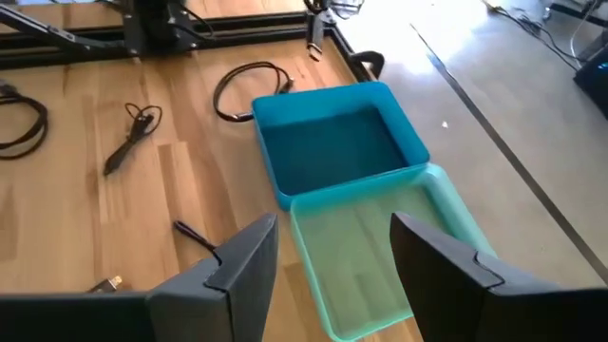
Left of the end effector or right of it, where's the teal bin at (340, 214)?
From what I can see, right.
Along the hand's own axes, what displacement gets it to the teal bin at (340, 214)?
Go 1.5in right, 7.1in down and 13.3in forward.
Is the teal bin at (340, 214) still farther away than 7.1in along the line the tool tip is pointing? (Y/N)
Y
